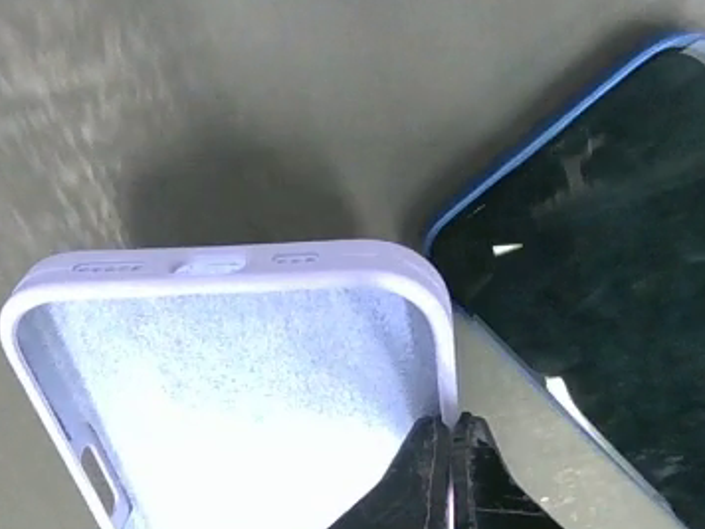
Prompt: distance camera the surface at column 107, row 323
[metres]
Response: Roughly 0.15 m from the viewpoint.

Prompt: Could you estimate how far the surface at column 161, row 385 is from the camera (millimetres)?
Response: Somewhere near 155 mm.

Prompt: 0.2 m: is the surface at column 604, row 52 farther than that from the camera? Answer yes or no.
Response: no

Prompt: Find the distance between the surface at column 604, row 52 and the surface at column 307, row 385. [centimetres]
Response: It comes to 9 cm.

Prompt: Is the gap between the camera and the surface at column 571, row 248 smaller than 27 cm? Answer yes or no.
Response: yes

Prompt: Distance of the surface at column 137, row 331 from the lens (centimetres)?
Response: Maybe 15 cm.

